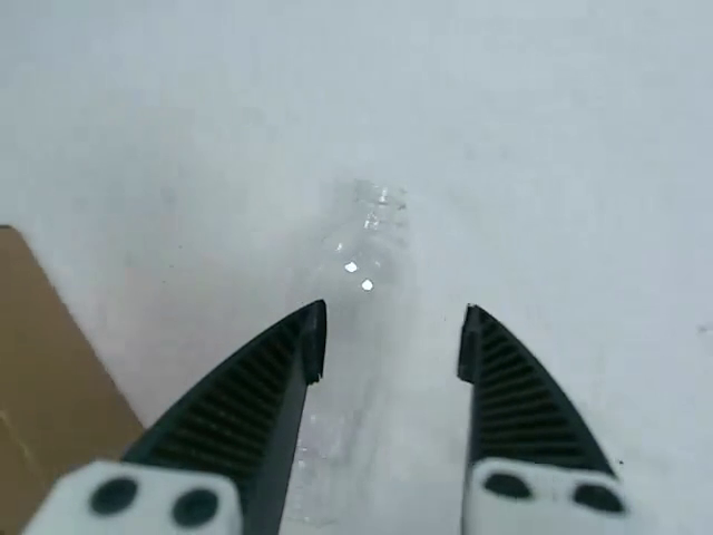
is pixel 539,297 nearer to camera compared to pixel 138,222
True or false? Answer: True.
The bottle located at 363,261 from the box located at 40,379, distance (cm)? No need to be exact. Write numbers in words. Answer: Fourteen centimetres.
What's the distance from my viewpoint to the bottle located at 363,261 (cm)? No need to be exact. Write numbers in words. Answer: Twenty centimetres.
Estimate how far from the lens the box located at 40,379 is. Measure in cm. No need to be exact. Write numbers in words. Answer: Twenty centimetres.
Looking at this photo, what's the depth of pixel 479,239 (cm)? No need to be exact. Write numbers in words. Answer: Nineteen centimetres.
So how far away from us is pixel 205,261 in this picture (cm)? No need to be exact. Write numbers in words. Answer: Twenty-one centimetres.
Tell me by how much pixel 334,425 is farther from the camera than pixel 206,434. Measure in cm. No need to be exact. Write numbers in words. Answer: Eleven centimetres.
